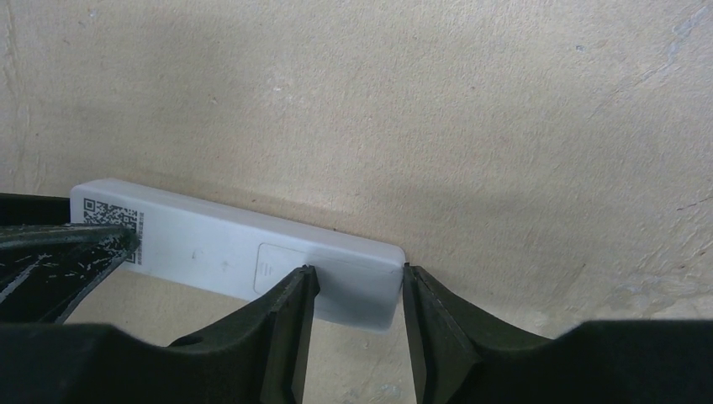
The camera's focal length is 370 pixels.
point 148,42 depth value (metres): 0.16
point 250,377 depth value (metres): 0.07
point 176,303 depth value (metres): 0.19
